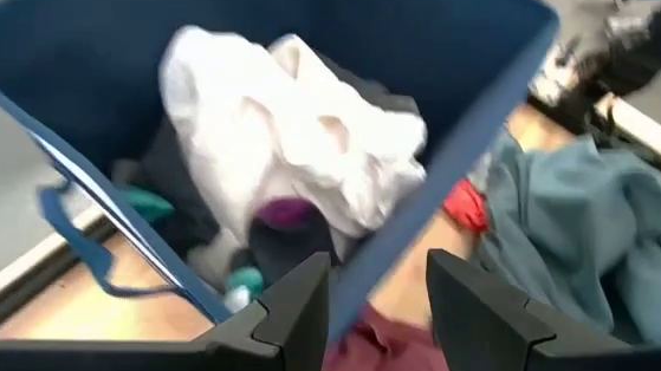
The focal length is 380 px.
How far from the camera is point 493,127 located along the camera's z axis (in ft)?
0.899

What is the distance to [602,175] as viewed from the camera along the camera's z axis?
410mm

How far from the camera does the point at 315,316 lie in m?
0.079

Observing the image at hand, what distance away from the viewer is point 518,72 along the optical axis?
32.5 cm

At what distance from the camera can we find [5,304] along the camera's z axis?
363 mm

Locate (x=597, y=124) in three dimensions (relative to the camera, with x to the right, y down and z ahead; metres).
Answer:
(0.471, -0.107, 0.660)

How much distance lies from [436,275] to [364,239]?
0.262 m

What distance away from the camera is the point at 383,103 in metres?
0.459

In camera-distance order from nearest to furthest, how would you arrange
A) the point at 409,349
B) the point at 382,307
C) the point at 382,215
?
the point at 382,215
the point at 409,349
the point at 382,307

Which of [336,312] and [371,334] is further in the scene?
[371,334]

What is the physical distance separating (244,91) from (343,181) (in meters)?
0.111

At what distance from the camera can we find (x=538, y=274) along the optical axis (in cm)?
42.3

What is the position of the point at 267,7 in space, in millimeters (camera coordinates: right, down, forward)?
(-68, -193, 422)

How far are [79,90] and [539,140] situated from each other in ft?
2.099

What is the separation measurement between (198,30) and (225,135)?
4.18 inches

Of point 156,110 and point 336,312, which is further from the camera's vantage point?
point 156,110

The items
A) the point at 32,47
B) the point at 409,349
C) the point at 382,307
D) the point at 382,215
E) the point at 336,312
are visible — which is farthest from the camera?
the point at 382,307

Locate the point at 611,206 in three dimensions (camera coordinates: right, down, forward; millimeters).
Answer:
(301, 22, 397)

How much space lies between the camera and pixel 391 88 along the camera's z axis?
49.1 cm

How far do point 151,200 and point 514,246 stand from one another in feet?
1.282

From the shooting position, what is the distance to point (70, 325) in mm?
367

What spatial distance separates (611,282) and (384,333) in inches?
10.54

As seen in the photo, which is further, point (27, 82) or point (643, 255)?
point (643, 255)
